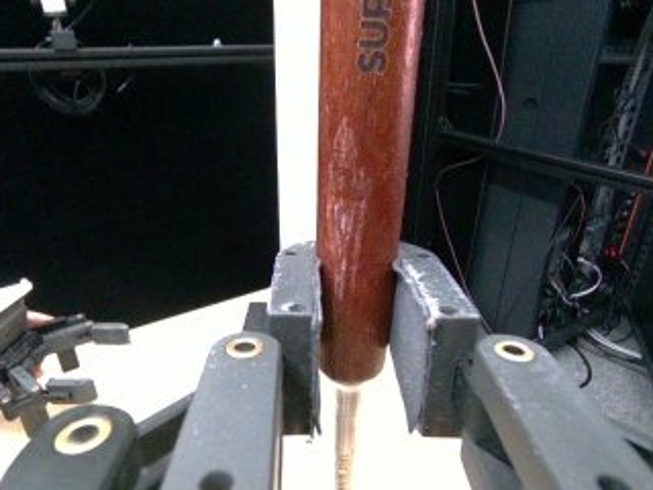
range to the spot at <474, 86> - 1344 mm
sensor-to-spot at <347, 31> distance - 73 mm
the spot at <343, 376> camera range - 100 mm
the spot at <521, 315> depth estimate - 1427 mm
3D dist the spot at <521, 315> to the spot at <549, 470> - 1514 mm
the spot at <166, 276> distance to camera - 1076 mm
